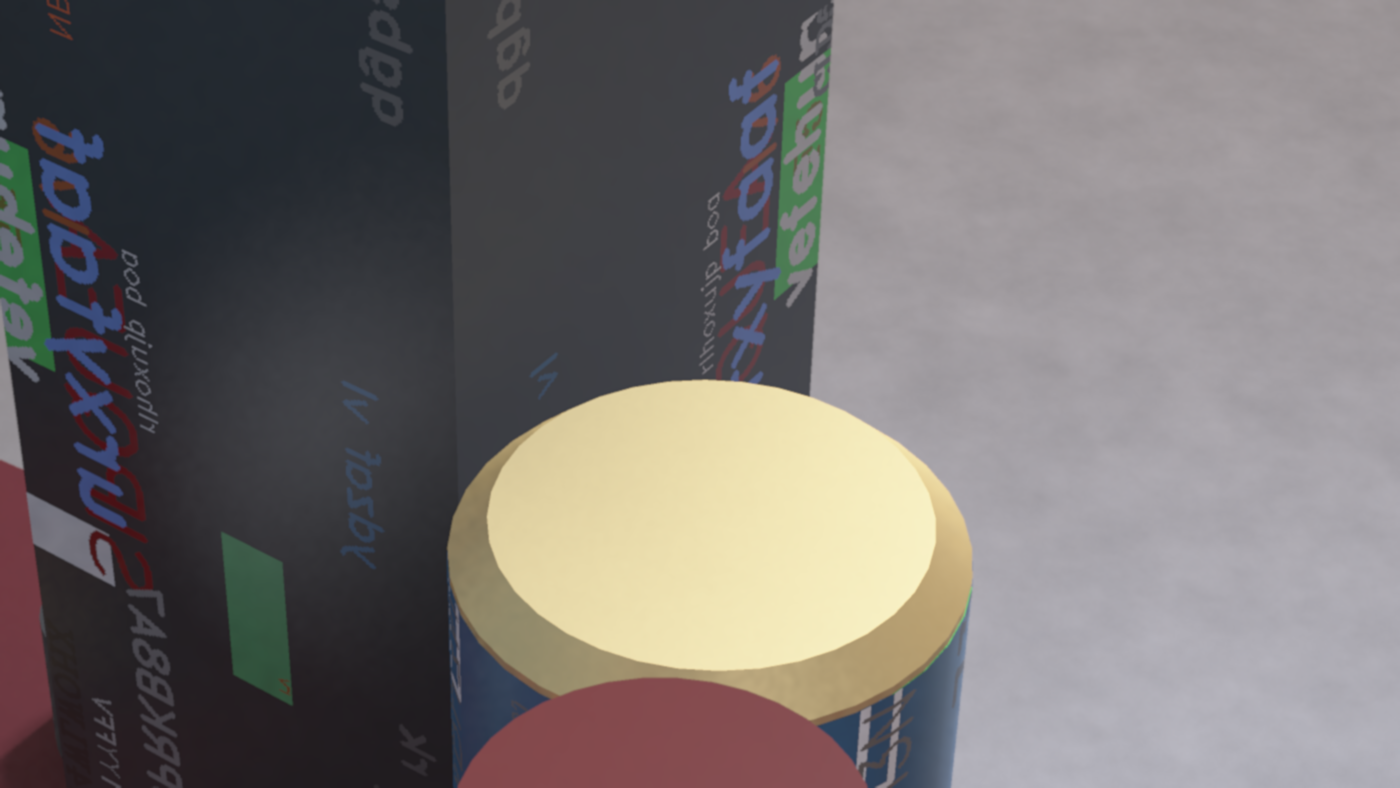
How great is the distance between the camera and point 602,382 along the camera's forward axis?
36.5 cm

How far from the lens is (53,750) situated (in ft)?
1.565

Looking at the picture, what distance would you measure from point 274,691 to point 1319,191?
177.2 centimetres

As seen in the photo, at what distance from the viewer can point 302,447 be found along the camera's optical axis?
359 mm

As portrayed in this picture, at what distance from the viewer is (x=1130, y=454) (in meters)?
1.865

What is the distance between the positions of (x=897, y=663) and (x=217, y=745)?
128 millimetres

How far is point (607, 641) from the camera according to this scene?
301 mm

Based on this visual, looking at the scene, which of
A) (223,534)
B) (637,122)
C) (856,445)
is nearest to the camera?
(856,445)

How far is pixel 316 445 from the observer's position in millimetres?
357

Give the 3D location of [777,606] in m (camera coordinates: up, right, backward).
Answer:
(-0.021, 0.008, -0.306)

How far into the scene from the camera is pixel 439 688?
36.7 centimetres

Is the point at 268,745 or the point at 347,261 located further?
the point at 268,745

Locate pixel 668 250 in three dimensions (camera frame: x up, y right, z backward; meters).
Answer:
(0.017, -0.004, -0.367)

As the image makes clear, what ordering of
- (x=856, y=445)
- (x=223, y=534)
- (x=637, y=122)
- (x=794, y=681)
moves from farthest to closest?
(x=223, y=534) > (x=637, y=122) > (x=856, y=445) > (x=794, y=681)

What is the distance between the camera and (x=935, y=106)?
2.159 meters

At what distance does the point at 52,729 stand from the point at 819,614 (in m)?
0.209

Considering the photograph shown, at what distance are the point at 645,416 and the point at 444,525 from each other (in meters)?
0.034

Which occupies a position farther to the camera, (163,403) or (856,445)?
(163,403)

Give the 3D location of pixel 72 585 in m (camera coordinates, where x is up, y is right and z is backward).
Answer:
(-0.024, -0.080, -0.402)

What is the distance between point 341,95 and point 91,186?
46mm

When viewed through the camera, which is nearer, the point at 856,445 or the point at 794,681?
the point at 794,681

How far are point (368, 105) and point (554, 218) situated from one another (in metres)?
0.028

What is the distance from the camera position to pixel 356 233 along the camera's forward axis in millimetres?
334
